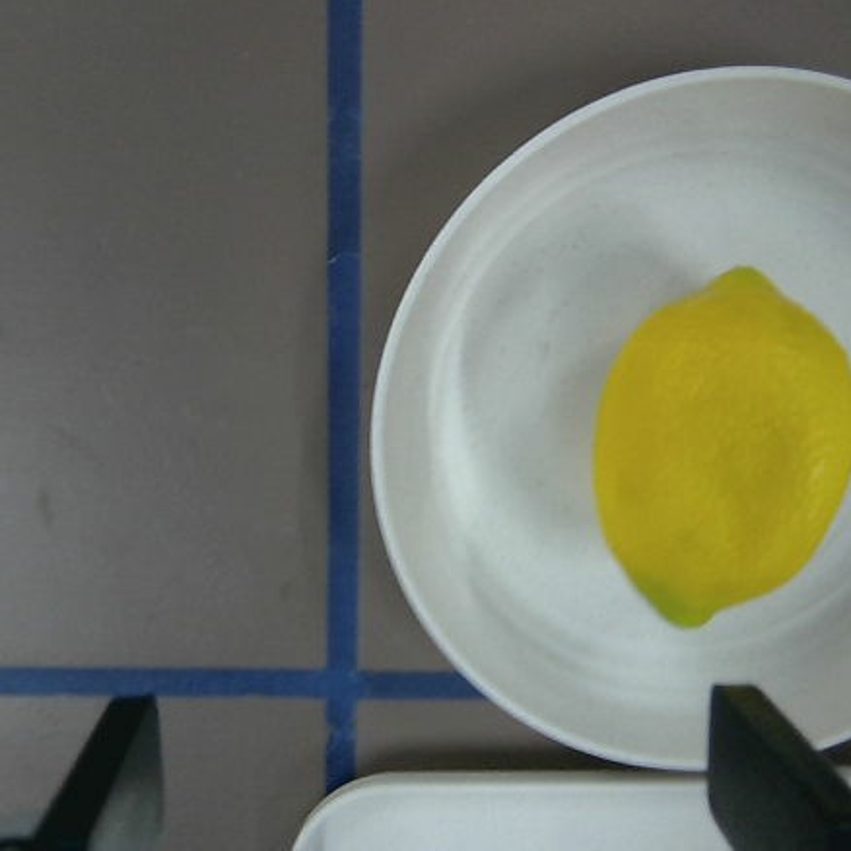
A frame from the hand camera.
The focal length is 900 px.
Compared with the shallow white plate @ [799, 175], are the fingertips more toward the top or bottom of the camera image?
bottom

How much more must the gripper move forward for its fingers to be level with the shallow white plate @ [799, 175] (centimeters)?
11 cm

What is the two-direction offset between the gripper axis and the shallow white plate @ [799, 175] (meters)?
right by 0.11 m and up by 0.11 m

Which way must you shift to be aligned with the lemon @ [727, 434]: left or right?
right

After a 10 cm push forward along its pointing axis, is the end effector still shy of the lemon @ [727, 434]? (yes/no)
no

